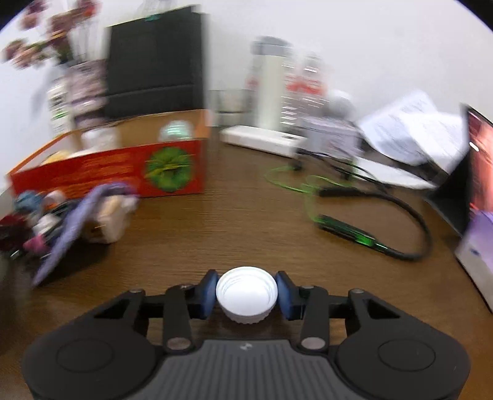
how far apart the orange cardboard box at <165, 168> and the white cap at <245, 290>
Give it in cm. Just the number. 18.0
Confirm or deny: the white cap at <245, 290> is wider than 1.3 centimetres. Yes
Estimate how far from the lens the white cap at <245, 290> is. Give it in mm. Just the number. 116
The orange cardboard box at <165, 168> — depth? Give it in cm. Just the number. 24.0
